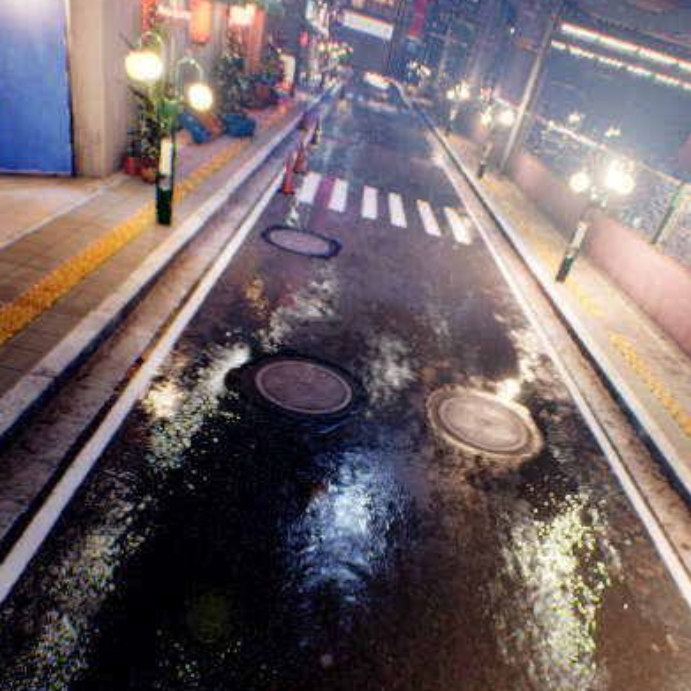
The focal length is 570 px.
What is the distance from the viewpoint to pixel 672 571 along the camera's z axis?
184 inches

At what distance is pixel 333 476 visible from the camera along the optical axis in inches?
195

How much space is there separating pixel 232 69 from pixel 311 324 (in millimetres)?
13441

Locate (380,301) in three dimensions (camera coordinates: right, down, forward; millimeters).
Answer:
(582, -623, 8967)

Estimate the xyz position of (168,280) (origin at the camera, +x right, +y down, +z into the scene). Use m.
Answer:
(-2.31, -0.79, 7.87)

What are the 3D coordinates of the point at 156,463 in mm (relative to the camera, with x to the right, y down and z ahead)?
(-1532, 997, 4641)

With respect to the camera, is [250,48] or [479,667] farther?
[250,48]

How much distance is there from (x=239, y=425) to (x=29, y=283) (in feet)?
9.87

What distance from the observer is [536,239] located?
1452 centimetres

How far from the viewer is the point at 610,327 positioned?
9.71 metres

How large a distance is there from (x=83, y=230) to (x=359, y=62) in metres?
76.9

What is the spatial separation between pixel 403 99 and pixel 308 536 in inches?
2066

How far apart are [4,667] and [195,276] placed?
5.86 meters

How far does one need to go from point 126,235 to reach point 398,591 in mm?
6469

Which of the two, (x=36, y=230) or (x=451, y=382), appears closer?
(x=451, y=382)

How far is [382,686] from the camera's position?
3.22 m

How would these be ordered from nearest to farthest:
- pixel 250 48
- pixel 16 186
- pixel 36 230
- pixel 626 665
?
pixel 626 665 < pixel 36 230 < pixel 16 186 < pixel 250 48

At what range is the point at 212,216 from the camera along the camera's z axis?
10.3 m

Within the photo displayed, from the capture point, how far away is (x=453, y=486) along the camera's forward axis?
5155 millimetres

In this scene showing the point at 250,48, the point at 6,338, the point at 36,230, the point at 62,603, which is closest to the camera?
the point at 62,603

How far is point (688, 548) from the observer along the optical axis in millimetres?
5000

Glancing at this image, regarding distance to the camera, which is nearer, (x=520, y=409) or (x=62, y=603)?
(x=62, y=603)

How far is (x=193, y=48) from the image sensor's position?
613 inches
